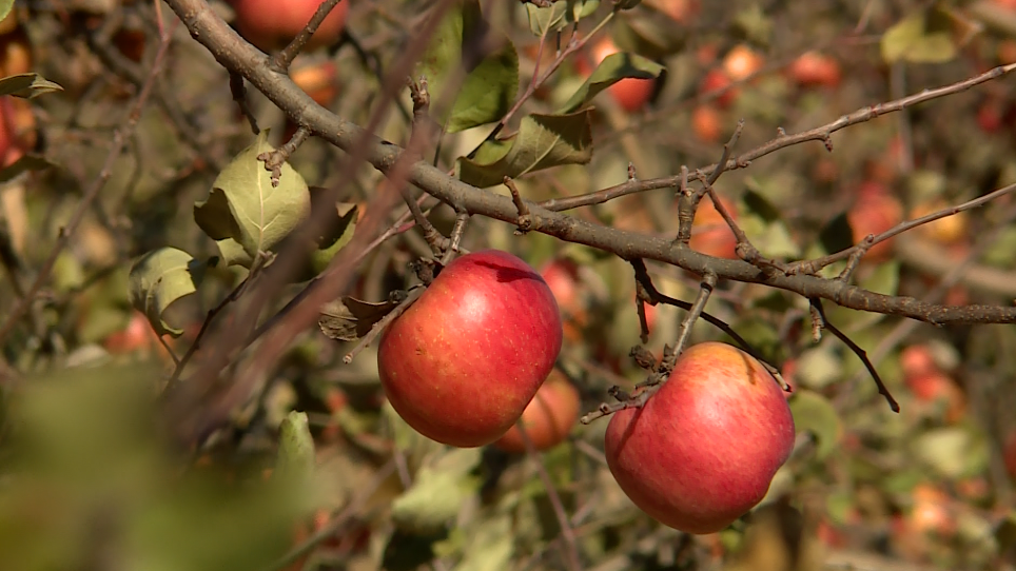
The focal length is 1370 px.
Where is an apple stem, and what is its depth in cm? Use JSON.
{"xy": [694, 314], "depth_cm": 46.1}
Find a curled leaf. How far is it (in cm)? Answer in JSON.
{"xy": [163, 284], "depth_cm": 50.6}
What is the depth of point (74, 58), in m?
0.785
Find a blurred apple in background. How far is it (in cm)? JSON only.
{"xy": [875, 218], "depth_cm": 108.7}
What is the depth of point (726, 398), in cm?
47.5
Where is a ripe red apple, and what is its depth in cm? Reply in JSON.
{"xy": [472, 349], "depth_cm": 47.0}
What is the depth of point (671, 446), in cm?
47.4
